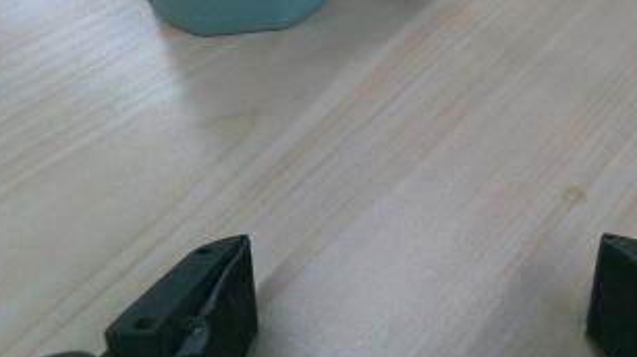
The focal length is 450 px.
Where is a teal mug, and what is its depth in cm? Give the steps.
Position in the image: (206, 9)
Opposite edges: (154, 9), (316, 9)
Size in the image = 316 − 154 = 162 px
Real size ≈ 5.3 cm
Distance = focal length × real size ÷ size in the image = 450 × 5.3 ÷ 162 = 14.7 cm
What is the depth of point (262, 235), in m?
0.12
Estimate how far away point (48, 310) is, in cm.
10.5
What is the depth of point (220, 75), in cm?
14.2
